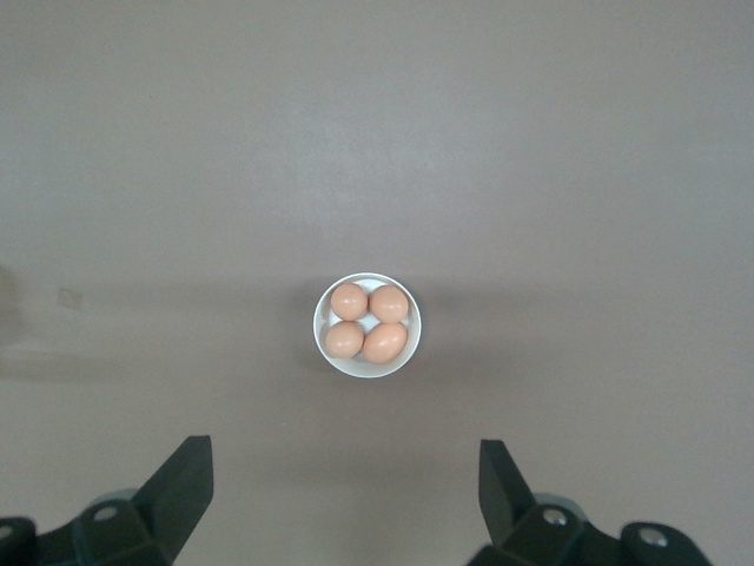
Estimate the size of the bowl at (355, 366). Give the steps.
Physical size ≈ 12.0 cm
Edges: (313, 325), (421, 325)
Size in the image = 421 - 313 = 108 px
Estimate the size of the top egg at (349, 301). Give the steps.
Physical size ≈ 4.0 cm
Edges: (349, 283), (349, 320)
Size in the image = 320 - 283 = 37 px
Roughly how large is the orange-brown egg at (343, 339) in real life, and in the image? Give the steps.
Physical size ≈ 4.1 cm
Edges: (325, 339), (363, 339)
Size in the image = 363 - 325 = 38 px
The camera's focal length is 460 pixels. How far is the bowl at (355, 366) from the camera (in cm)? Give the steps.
Distance = focal length · physical size / size in the image = 460 · 12.0 / 108 = 51.1 cm
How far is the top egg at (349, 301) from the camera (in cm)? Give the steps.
Distance = focal length · physical size / size in the image = 460 · 4.0 / 37 = 49.7 cm
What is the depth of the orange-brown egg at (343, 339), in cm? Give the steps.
Distance = focal length · physical size / size in the image = 460 · 4.1 / 38 = 49.6 cm
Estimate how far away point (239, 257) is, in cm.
54.2
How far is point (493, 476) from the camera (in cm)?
12.7
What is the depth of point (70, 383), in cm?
56.7
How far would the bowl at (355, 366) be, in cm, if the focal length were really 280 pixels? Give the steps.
Distance = focal length · physical size / size in the image = 280 · 12.0 / 108 = 31.1 cm
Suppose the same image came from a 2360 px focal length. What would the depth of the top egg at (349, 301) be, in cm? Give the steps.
Distance = focal length · physical size / size in the image = 2360 · 4.0 / 37 = 255.1 cm
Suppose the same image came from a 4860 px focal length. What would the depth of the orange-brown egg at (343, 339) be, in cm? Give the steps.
Distance = focal length · physical size / size in the image = 4860 · 4.1 / 38 = 524.4 cm
